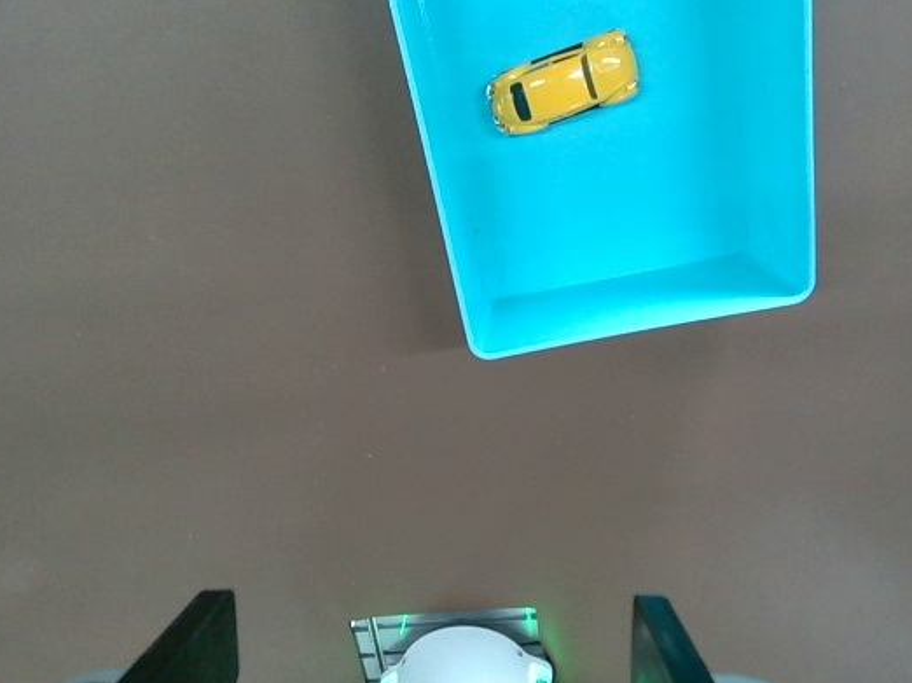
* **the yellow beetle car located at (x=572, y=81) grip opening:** 0.044 m.
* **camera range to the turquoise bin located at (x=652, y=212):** 0.538 m.
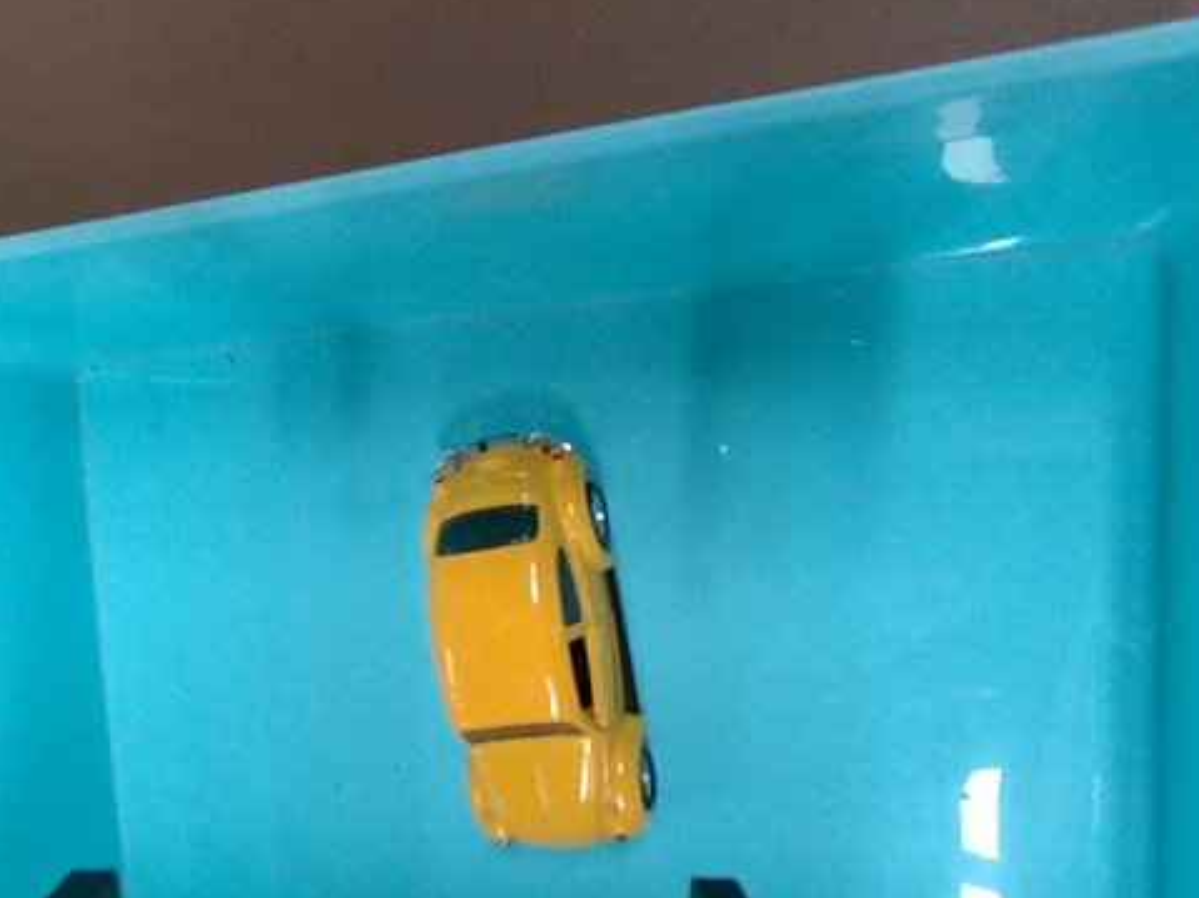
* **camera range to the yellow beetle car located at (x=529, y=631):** 0.228 m.
